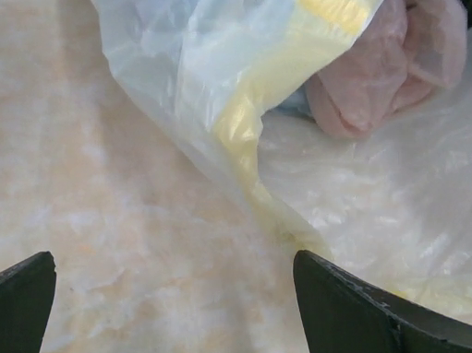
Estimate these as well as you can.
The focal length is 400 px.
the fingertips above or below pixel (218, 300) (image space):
above
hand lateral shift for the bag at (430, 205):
right by 15.8cm
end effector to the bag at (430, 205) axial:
7.9cm
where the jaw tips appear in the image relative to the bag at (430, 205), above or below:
below
